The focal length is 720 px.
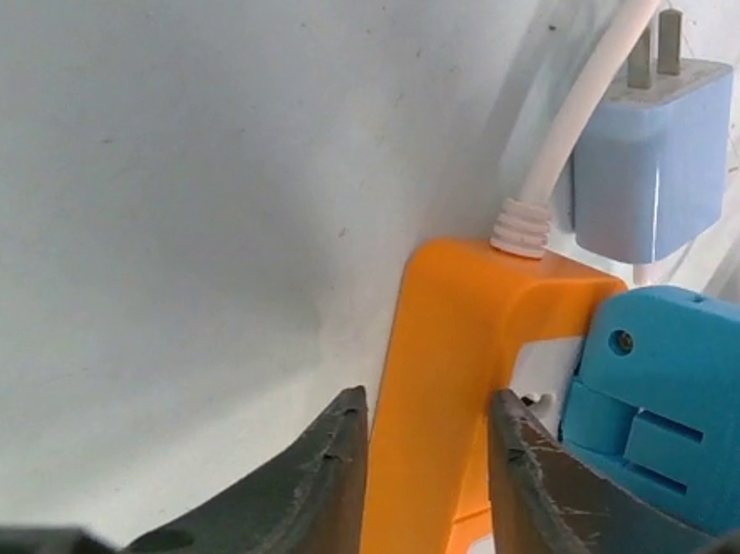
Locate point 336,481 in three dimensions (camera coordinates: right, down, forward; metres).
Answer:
(-0.004, 0.029, 0.100)

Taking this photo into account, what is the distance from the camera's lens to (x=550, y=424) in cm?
16.3

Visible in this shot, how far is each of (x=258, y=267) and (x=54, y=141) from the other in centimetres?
4.3

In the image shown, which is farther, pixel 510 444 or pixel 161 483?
pixel 161 483

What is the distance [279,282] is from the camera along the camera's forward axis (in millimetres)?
145

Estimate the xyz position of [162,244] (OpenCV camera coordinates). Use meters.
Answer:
(-0.035, -0.005, 0.128)

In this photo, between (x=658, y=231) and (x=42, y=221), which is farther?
(x=658, y=231)

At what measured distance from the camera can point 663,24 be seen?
17.4 centimetres

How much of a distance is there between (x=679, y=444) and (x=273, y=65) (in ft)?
0.361

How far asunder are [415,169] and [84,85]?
0.069m

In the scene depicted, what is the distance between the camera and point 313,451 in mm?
106

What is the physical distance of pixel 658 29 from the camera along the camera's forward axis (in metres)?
0.173

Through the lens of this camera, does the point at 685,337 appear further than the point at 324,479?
Yes

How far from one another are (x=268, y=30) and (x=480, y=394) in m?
0.080

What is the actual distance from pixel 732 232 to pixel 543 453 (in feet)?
0.662

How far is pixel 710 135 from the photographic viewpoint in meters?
0.177

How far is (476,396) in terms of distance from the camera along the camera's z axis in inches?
5.83

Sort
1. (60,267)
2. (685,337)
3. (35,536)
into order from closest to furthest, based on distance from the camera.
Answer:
(35,536) < (60,267) < (685,337)

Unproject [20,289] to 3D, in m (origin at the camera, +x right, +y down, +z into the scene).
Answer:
(-0.054, 0.002, 0.116)

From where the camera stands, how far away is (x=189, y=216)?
0.425 ft

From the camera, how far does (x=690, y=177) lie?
0.583 feet

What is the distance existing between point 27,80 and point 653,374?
12.6 cm

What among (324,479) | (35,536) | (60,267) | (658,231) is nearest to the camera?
(35,536)
